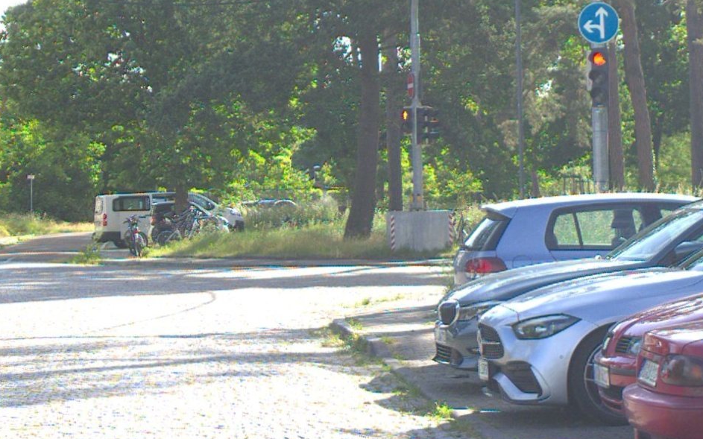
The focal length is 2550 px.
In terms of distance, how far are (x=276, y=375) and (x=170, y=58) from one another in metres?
55.0

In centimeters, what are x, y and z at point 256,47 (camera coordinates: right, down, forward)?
(-248, -446, 6644)

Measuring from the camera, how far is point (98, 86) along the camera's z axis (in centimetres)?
7859

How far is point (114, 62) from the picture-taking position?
77285 mm

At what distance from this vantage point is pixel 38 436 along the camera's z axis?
1620cm

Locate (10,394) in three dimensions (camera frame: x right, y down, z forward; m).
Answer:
(-2.63, 1.35, 19.60)

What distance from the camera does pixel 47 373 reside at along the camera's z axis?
2220 cm

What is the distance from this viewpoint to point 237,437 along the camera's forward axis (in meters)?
16.0

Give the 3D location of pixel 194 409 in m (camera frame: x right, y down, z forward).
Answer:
(-1.11, 1.35, 18.23)

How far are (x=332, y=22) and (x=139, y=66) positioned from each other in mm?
12809

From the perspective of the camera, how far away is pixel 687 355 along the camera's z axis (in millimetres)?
12671

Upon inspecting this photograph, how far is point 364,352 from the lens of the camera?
82.4ft

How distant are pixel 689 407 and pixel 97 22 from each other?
65.3m

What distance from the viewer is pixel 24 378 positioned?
21.4m

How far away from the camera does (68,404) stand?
1872 cm
